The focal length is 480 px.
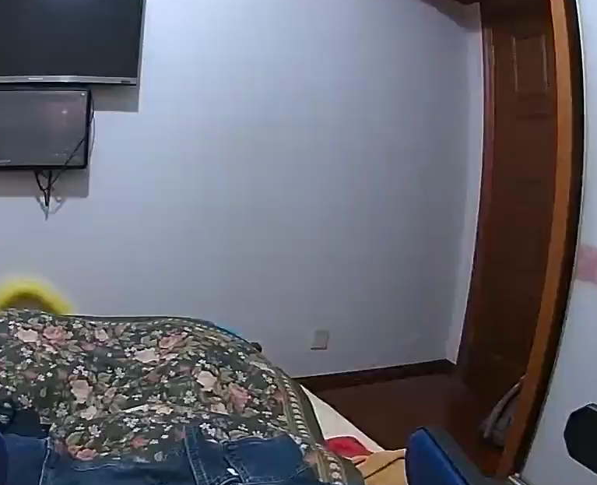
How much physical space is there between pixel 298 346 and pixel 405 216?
0.80 m

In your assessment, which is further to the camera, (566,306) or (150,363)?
(566,306)

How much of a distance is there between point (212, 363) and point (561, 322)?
1.02 metres

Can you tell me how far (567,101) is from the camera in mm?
1164

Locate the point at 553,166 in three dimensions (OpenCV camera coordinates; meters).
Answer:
(1.156, -0.359, 1.917)

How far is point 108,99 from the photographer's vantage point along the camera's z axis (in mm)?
1558

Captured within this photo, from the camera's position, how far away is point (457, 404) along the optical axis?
2127 millimetres

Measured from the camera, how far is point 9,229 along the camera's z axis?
1444 mm

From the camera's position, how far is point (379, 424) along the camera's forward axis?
6.155ft

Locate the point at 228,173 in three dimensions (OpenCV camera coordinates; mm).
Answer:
(-265, -267, 1822)

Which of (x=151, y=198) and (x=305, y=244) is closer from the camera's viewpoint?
(x=151, y=198)

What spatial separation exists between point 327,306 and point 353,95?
37.31 inches

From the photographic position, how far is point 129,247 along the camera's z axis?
65.89 inches

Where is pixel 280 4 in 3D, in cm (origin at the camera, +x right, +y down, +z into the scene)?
(-3.5, -99.5, 182.3)

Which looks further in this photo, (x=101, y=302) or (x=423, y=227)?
(x=423, y=227)

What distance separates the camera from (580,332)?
1.19 m

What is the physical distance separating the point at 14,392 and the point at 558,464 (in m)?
1.47

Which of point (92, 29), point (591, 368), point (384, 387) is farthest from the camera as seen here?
point (384, 387)

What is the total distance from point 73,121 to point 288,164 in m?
0.87

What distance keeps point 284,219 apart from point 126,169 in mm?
673

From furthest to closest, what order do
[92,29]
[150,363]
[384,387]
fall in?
[384,387]
[92,29]
[150,363]

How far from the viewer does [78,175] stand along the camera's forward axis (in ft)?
5.07

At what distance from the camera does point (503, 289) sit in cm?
218.3
